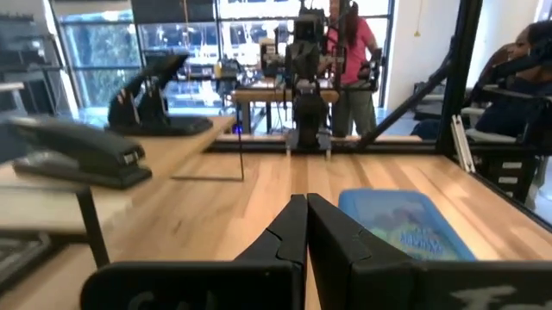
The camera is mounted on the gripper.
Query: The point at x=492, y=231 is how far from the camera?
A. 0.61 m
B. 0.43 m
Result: B
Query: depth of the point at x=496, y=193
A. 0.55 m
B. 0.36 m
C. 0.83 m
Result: A
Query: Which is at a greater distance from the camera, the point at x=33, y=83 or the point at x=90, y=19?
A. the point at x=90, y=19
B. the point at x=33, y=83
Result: A
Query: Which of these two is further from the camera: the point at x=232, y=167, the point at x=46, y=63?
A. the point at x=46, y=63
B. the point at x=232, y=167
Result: A
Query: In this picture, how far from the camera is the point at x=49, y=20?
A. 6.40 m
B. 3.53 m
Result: B
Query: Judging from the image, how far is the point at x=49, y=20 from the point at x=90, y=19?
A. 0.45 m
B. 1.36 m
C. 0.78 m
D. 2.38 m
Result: A
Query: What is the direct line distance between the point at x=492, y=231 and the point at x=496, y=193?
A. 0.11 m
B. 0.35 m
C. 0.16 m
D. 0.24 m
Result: C
